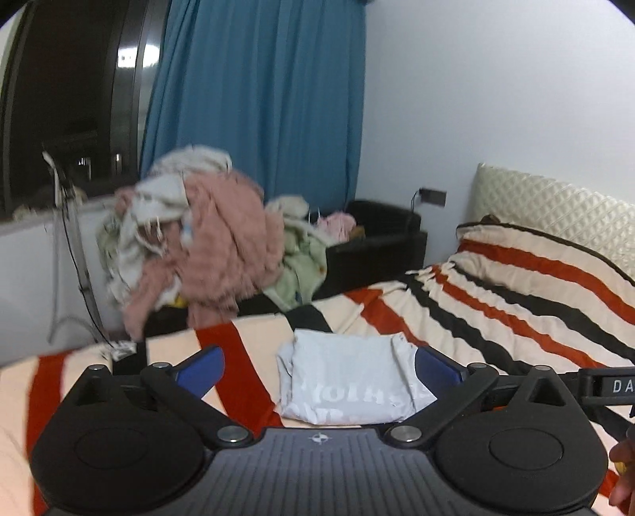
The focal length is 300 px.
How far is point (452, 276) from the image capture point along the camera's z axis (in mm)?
1089

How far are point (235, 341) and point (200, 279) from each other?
50.7 centimetres

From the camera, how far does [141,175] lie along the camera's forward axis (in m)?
1.297

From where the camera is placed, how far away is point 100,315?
127.2 cm

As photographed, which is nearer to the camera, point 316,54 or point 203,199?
point 203,199

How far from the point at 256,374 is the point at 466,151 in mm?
1524

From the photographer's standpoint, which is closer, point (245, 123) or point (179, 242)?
point (179, 242)

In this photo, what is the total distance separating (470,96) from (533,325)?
4.117 feet

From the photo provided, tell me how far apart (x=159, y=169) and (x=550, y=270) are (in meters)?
1.737

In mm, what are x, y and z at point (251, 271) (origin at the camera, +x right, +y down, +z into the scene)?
(-295, -40, 1209)

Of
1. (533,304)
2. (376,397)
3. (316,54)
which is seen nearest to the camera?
(376,397)

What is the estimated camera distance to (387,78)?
5.526 feet

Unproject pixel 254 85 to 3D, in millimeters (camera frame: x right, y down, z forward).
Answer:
(-399, -1137, 1445)

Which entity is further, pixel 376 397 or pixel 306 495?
pixel 376 397

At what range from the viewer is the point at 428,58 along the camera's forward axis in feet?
4.547

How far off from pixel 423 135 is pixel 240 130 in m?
1.084

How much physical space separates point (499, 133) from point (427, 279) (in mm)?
940

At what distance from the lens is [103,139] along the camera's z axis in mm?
1206

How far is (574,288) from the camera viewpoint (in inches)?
33.42

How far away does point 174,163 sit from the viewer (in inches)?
45.81

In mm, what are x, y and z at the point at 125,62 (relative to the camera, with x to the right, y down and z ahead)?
(-1127, -1249, 1075)

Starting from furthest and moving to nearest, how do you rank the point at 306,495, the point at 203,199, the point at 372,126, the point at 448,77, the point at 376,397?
the point at 372,126 → the point at 448,77 → the point at 203,199 → the point at 376,397 → the point at 306,495

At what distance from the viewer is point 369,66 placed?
1.778m
